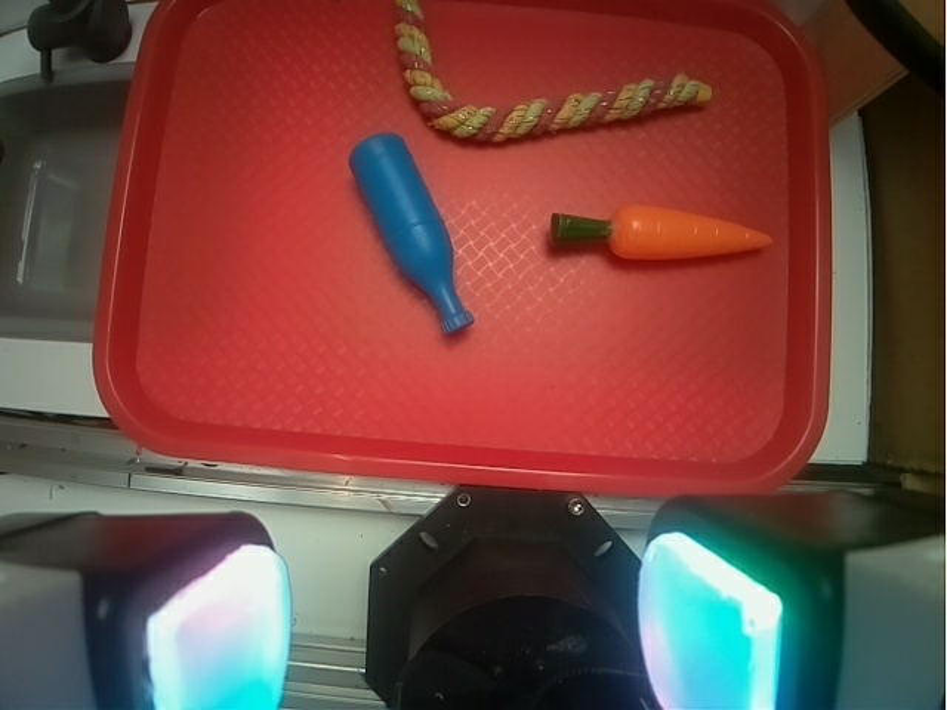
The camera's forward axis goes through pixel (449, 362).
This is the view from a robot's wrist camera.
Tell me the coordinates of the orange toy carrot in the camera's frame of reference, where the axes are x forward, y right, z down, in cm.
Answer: 25.9, 10.2, -6.9
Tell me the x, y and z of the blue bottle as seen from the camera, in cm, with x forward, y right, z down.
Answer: 24.8, -3.4, -10.0
